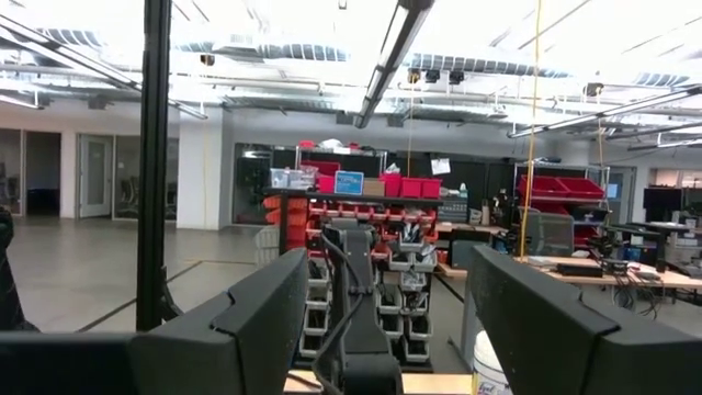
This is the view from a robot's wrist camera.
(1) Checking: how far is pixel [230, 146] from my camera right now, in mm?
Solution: About 5853 mm.
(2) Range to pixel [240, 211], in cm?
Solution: Maybe 587.9 cm.
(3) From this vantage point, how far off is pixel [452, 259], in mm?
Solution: It's 2409 mm away.
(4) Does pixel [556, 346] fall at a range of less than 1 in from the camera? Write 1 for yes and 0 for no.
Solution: 0
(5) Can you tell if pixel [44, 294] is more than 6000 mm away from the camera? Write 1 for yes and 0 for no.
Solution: 0
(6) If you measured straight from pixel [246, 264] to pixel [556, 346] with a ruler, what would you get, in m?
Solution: About 4.841 m.
